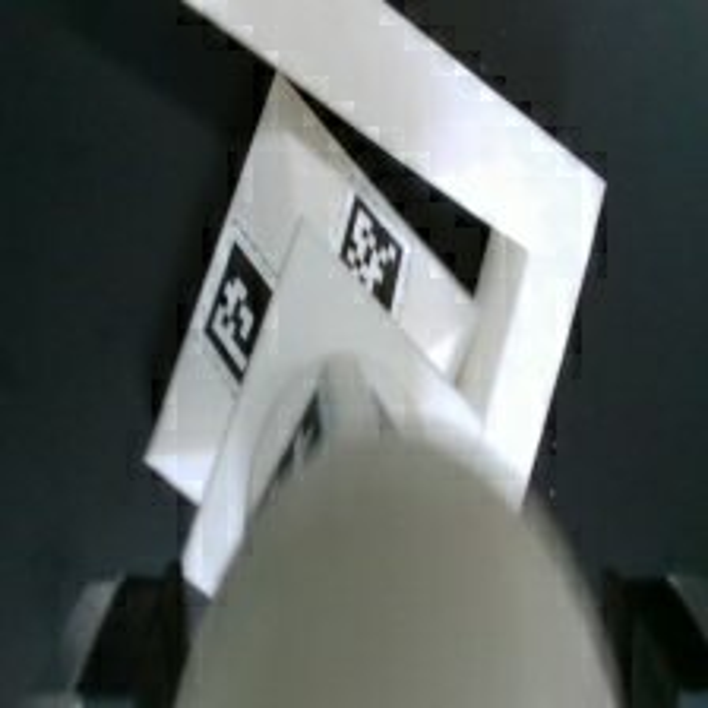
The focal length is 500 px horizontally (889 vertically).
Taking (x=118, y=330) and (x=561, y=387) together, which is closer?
(x=118, y=330)

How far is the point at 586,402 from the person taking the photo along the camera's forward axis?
0.202m

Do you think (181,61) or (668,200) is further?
(668,200)

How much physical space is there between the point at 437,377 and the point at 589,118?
0.106m

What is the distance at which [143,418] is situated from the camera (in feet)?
0.575

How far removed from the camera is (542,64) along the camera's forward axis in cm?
17.8

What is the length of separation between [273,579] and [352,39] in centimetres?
10.5

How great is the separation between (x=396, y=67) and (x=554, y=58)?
0.071m

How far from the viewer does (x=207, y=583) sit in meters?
0.121

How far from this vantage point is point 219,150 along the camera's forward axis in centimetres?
16.6

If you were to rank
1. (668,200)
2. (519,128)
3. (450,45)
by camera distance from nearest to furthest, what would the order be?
(519,128)
(450,45)
(668,200)

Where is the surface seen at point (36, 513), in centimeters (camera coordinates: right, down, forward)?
(-11.2, 3.2, 17.4)

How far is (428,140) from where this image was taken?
0.147 meters

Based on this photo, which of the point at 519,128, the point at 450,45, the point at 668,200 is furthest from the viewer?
the point at 668,200

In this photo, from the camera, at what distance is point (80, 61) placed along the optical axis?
156 millimetres

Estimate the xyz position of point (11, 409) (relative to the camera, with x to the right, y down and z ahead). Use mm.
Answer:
(-117, 12, 168)

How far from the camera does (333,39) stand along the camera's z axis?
0.453ft

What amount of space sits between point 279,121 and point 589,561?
0.164 m

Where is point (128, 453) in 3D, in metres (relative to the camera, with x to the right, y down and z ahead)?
(-0.081, 0.021, 0.176)

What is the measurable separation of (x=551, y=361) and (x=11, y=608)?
0.194 metres

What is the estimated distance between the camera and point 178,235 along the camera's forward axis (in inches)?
6.61

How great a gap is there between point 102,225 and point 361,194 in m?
0.085

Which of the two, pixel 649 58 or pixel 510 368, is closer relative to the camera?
pixel 510 368
